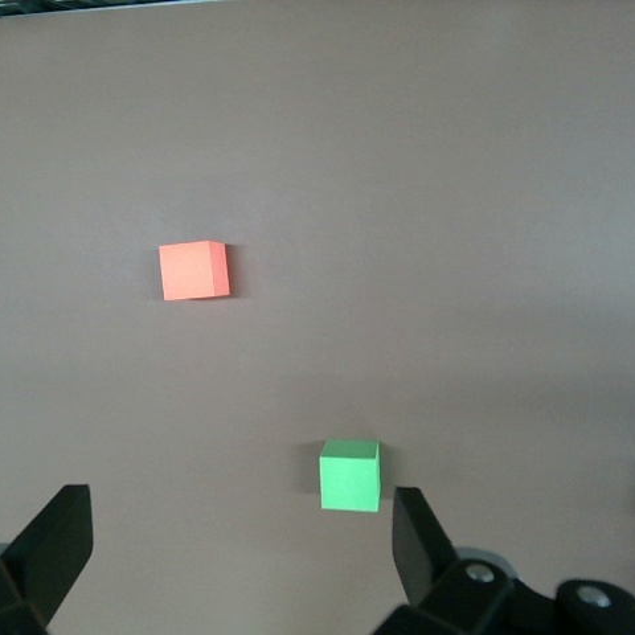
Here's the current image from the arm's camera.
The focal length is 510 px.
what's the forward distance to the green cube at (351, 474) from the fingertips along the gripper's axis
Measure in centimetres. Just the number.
38.4
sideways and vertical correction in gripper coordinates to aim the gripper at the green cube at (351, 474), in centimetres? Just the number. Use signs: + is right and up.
9.4, -13.7
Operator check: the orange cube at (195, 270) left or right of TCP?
left
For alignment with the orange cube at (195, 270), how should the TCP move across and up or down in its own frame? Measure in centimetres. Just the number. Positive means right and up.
-7.8, 8.5
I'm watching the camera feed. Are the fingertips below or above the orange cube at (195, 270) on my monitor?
below
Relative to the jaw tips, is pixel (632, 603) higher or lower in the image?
lower
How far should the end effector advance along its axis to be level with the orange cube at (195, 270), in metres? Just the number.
0.415
